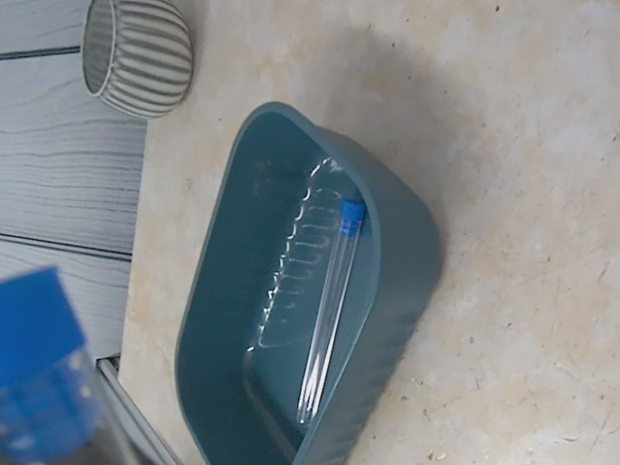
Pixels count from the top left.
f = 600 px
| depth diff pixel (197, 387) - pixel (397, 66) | 8.5 centimetres |
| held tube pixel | (42, 390) |
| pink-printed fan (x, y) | pink-printed fan not visible |
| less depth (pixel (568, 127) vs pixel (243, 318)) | pixel (568, 127) |
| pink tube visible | N |
